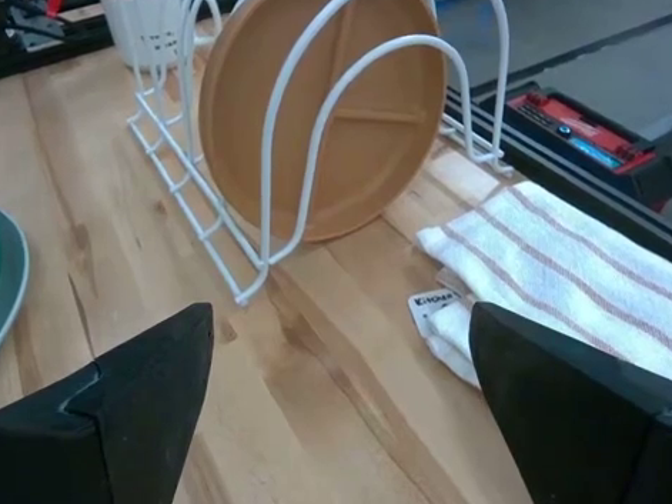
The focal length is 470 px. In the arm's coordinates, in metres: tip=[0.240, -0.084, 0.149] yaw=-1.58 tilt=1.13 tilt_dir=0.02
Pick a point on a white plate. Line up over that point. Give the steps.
White plate: pixel (3, 310)
Where the gripper would land: below the picture
Gap right in the picture ≈ -0.228 m
Gap up in the picture ≈ 0.120 m
Picture right, in the arm's axes = (cos(yaw), sin(yaw)) = (cos(-1.58), sin(-1.58)) = (-0.009, -1.000)
Picture up, in the arm's axes = (-sin(yaw), cos(yaw)) = (1.000, -0.009)
Move = gap right × picture right + gap up × picture up = -0.228 × (-0.009, -1.000) + 0.120 × (1.000, -0.009) = (0.122, 0.227) m
New position = tip + move = (0.240, -0.084) + (0.122, 0.227) = (0.362, 0.143) m
Length of the move = √(0.122² + 0.227²) = 0.258 m
Lined up already (within 0.02 m)? 0.258 ≥ 0.02, so no
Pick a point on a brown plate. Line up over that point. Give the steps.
Brown plate: pixel (383, 123)
Where the gripper would land: below the picture
Gap right in the picture ≈ 0.034 m
Gap up in the picture ≈ 0.231 m
Picture right, in the arm's axes = (cos(yaw), sin(yaw)) = (cos(-1.58), sin(-1.58)) = (-0.009, -1.000)
Picture up, in the arm's axes = (-sin(yaw), cos(yaw)) = (1.000, -0.009)
Move = gap right × picture right + gap up × picture up = 0.034 × (-0.009, -1.000) + 0.231 × (1.000, -0.009) = (0.231, -0.036) m
New position = tip + move = (0.240, -0.084) + (0.231, -0.036) = (0.471, -0.120) m
Length of the move = √(0.231² + (-0.036)²) = 0.234 m
Lined up already (within 0.02 m)? 0.234 ≥ 0.02, so no
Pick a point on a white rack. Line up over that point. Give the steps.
White rack: pixel (263, 256)
Where the gripper would land: below the picture
Gap right in the picture ≈ -0.052 m
Gap up in the picture ≈ 0.145 m
Picture right, in the arm's axes = (cos(yaw), sin(yaw)) = (cos(-1.58), sin(-1.58)) = (-0.009, -1.000)
Picture up, in the arm's axes = (-sin(yaw), cos(yaw)) = (1.000, -0.009)
Move = gap right × picture right + gap up × picture up = -0.052 × (-0.009, -1.000) + 0.145 × (1.000, -0.009) = (0.145, 0.051) m
New position = tip + move = (0.240, -0.084) + (0.145, 0.051) = (0.385, -0.033) m
Length of the move = √(0.145² + 0.051²) = 0.154 m
Lined up already (within 0.02 m)? 0.154 ≥ 0.02, so no
